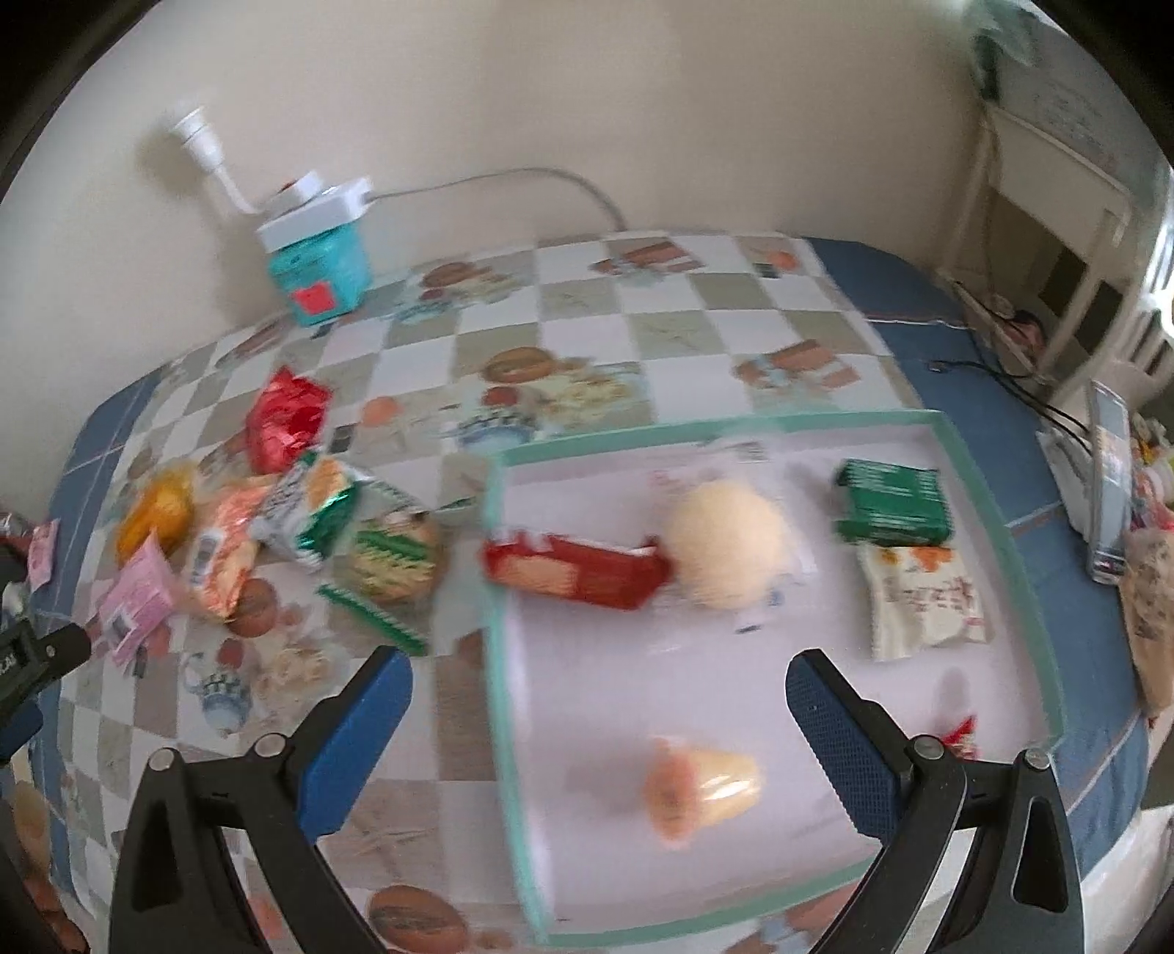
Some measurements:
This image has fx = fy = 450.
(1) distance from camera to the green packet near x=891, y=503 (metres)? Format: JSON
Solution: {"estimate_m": 0.20}
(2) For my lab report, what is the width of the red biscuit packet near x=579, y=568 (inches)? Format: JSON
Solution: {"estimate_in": 1}
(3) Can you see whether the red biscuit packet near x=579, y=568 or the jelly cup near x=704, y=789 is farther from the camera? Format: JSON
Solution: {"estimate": "red biscuit packet"}
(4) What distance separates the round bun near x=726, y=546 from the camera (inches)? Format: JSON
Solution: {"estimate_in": 7}
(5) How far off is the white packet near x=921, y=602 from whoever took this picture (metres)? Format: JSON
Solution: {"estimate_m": 0.18}
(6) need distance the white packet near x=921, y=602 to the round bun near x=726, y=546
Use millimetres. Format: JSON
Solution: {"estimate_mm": 113}
